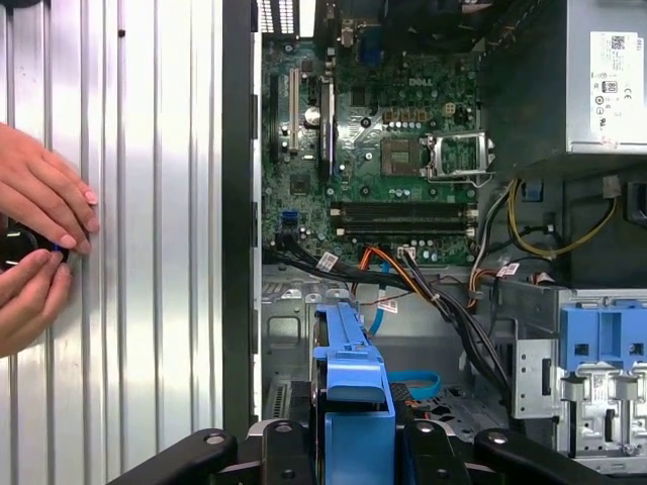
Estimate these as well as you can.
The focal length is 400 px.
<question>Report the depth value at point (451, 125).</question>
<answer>17.5 inches</answer>
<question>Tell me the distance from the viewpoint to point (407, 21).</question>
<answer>13.6 inches</answer>
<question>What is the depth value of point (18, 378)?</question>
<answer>17.4 inches</answer>
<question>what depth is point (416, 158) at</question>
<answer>17.3 inches</answer>
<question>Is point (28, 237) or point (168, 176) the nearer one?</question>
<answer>point (28, 237)</answer>
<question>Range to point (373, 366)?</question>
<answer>4.8 inches</answer>
